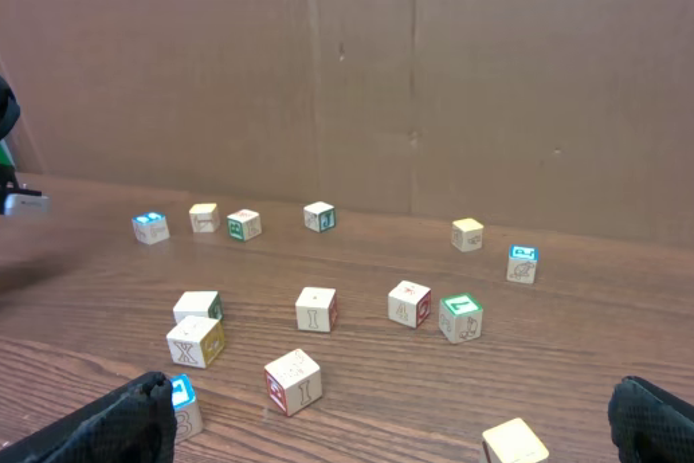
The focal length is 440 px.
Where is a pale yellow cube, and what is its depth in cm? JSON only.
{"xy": [512, 454], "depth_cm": 25.3}
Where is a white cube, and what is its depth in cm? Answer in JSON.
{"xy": [294, 385], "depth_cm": 30.7}
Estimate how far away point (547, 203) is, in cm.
58.8
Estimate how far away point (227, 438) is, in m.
0.30
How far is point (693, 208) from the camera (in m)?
0.54
